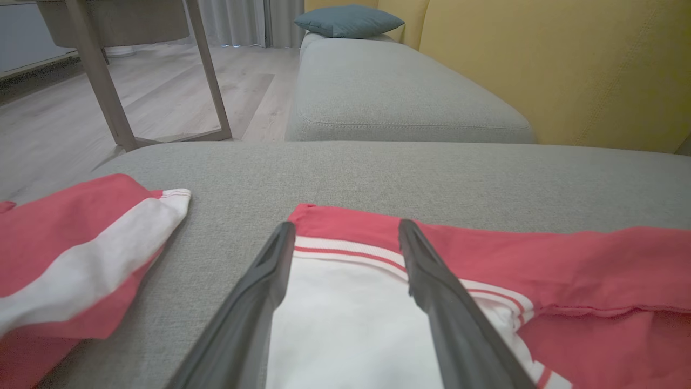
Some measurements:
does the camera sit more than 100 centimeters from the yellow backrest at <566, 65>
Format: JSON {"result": false}
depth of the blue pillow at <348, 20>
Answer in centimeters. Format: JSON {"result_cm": 138.8}
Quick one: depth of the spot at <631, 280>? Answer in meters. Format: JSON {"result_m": 0.160}
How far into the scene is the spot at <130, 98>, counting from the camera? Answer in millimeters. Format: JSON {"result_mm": 1538}
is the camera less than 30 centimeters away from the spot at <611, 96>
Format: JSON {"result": false}
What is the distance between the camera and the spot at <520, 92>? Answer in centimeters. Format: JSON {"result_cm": 67.8}
